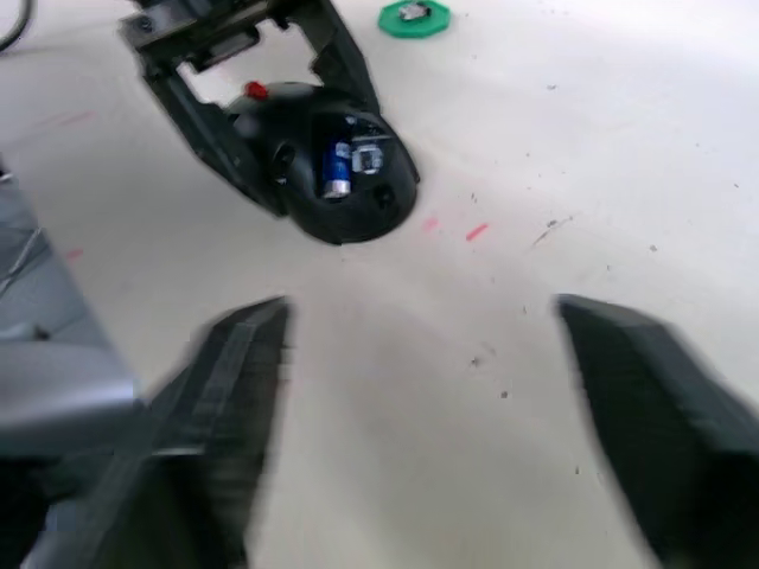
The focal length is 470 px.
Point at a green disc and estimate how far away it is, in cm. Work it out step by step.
Location: (435, 23)
Endpoints: (378, 18), (450, 18)
Size in pixels = 450 − 378 = 72 px
Actual size ≈ 4.4 cm
Depth = focal length × actual size ÷ size in pixels = 470 × 4.4 ÷ 72 = 28.7 cm
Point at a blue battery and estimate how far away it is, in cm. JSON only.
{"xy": [338, 153], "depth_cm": 18.5}
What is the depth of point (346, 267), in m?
0.178
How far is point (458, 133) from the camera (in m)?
0.218
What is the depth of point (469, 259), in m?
0.175
